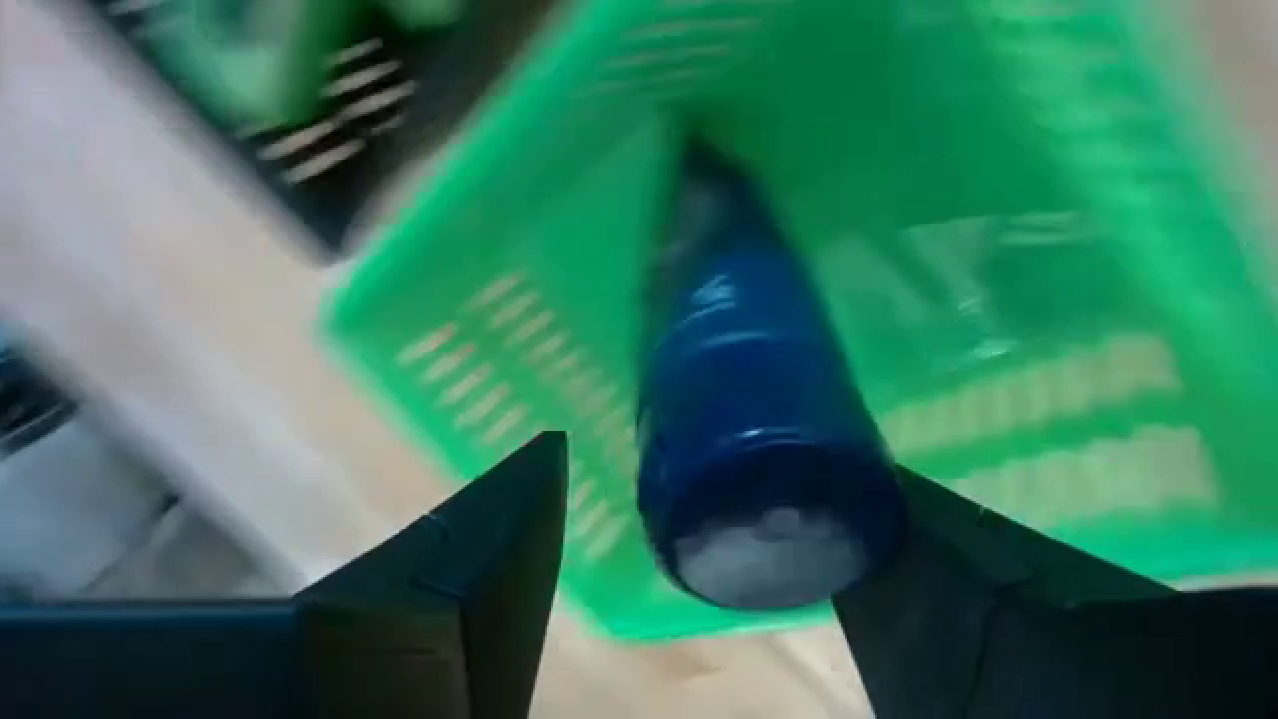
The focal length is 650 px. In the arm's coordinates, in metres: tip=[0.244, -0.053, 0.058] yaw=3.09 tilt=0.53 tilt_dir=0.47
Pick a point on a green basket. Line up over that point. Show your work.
Green basket: at (482, 340)
Going straight down, the gripper lands at: (802, 298)
Error right in the picture ≈ -0.076 m
Error up in the picture ≈ -0.018 m
Picture right, in the arm's axes = (cos(yaw), sin(yaw)) = (cos(3.09), sin(3.09)) = (-0.999, 0.052)
Picture up, in the arm's axes = (-sin(yaw), cos(yaw)) = (-0.052, -0.999)
Move = error right × picture right + error up × picture up = -0.076 × (-0.999, 0.052) + (-0.018) × (-0.052, -0.999) = (0.077, 0.014) m
Target = tip + move = (0.244, -0.053) + (0.077, 0.014) = (0.321, -0.039) m
Distance to move = √(0.077² + 0.014²) = 0.078 m
Lined up before moving (within 0.02 m)? 0.078 ≥ 0.02, so no
